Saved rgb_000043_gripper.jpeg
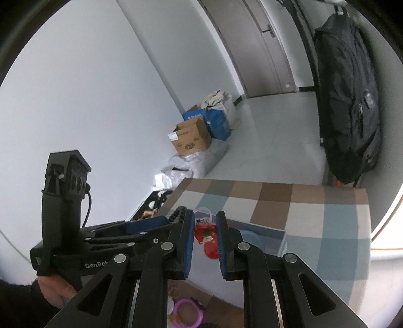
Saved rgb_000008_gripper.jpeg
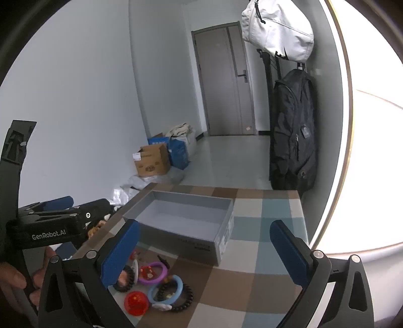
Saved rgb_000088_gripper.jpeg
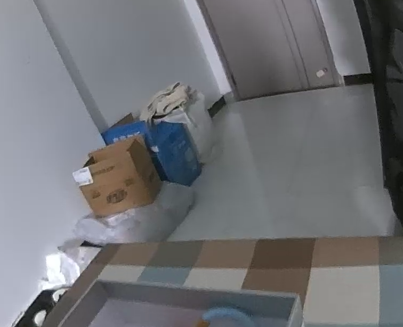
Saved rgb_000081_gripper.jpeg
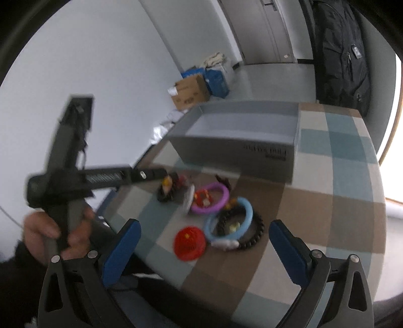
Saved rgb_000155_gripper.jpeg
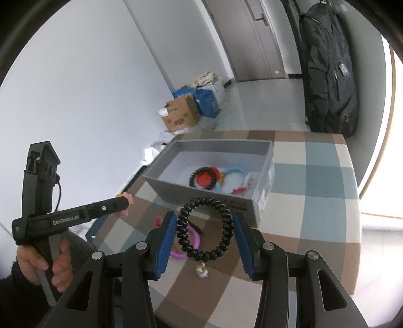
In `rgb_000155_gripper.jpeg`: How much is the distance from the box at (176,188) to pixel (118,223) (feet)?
about 0.6 ft
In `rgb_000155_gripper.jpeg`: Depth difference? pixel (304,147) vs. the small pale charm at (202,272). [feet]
about 0.3 ft
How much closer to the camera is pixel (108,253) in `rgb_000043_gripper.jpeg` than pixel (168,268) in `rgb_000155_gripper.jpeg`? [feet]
0.3 ft
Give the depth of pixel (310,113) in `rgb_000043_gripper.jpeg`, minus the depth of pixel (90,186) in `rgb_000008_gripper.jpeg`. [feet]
1.1 ft
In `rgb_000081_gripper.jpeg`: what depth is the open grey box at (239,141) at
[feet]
about 0.5 ft
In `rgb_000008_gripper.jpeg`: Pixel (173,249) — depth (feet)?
about 0.7 ft
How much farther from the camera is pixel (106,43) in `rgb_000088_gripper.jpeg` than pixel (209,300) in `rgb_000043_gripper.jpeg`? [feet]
4.6 ft
